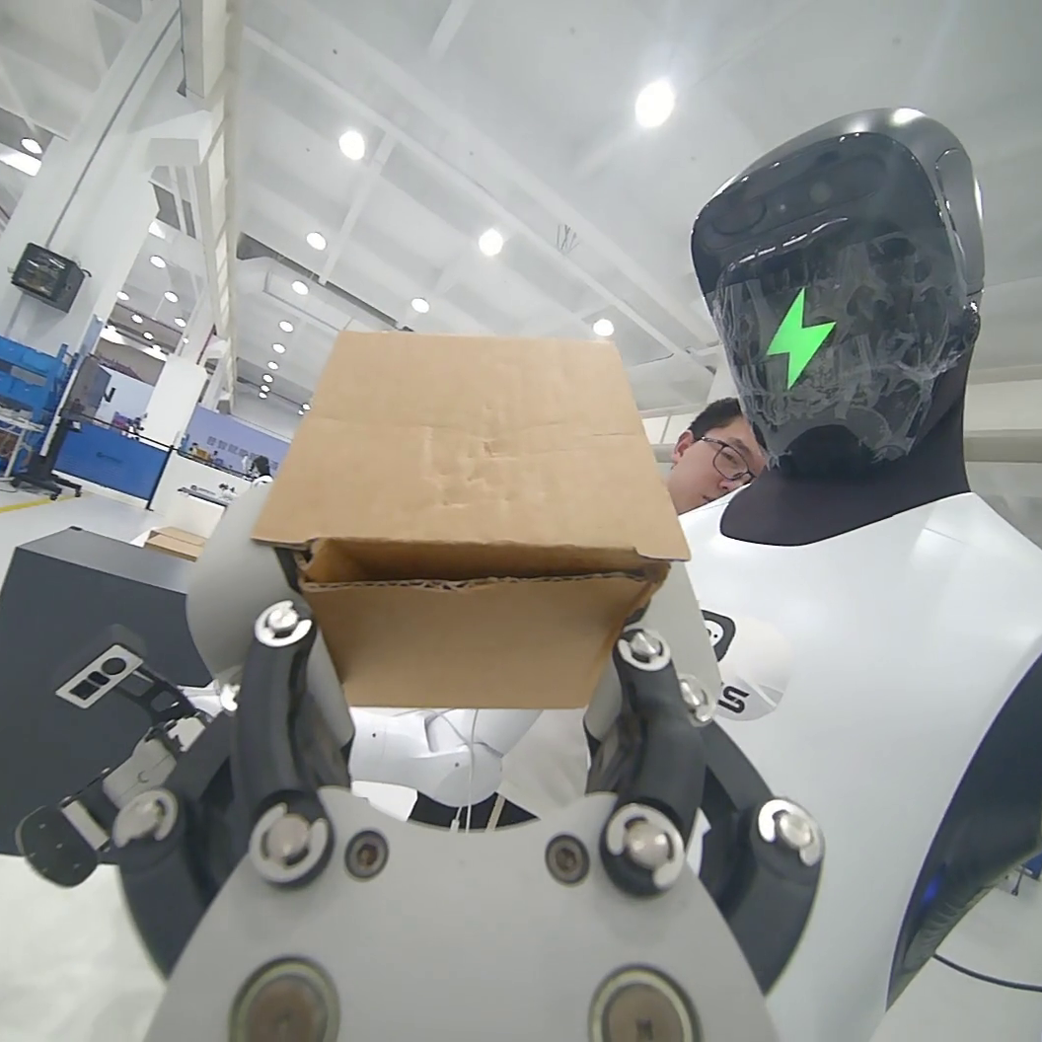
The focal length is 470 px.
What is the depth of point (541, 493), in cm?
10.0
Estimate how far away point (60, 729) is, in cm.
97.4
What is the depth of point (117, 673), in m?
0.386
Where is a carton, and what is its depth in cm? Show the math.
Pixel: (466, 514)
Edge pixels: (258, 515), (681, 531)
Span in pixels = sqrt((681 - 258)**2 + (531 - 515)**2) = 423 px
Actual span ~ 8.6 cm
Depth = focal length * actual span / span in pixels = 470 * 8.6 / 423 = 9.6 cm
